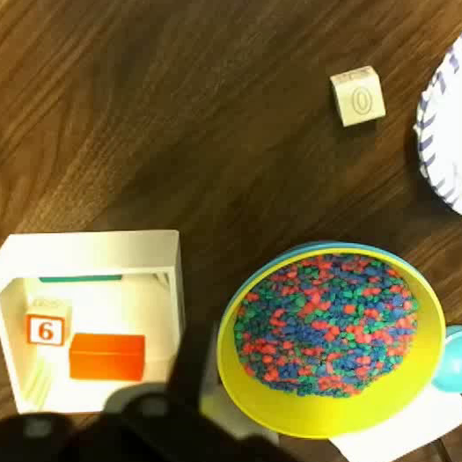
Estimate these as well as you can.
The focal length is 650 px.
<question>Setting something down next to the white toy block at (358,97) but not between the orange block at (106,357) and the white toy block at (358,97), which side of the white toy block at (358,97) should it go, right or left?</question>
<answer>Right</answer>
<question>Which way, right or left in the camera's view, would the white toy block at (358,97) move if kicked on the side turned away from the orange block at (106,357)?</question>
<answer>Left</answer>
<question>Does the box at (86,252) appear somewhere other than left of the photo's centre?</question>
<answer>No</answer>
